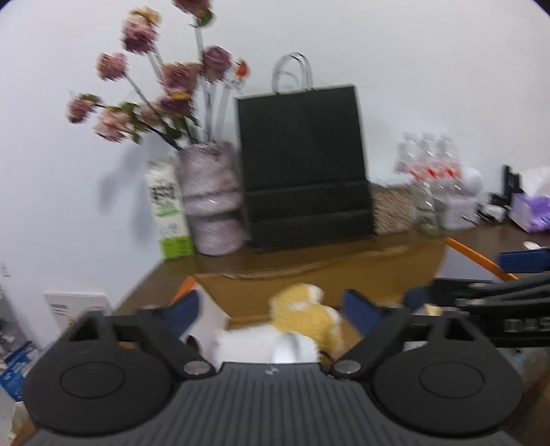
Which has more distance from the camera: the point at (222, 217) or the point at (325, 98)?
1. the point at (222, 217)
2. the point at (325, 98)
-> 1
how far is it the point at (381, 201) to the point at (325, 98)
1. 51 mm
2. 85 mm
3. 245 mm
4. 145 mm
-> 3
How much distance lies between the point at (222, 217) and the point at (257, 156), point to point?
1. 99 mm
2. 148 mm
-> 2
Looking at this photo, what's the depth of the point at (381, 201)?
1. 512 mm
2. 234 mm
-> 1
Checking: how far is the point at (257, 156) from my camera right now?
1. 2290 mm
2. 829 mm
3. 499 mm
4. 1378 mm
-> 3
